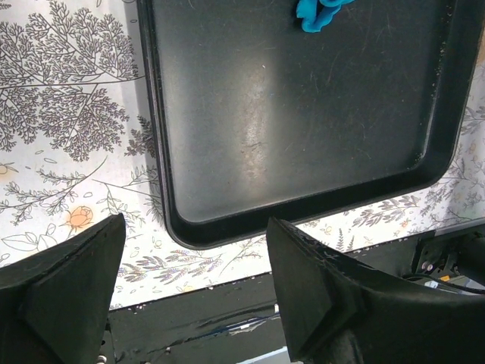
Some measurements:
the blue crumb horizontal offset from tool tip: right 10.1 centimetres
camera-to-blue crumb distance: 27.1 centimetres
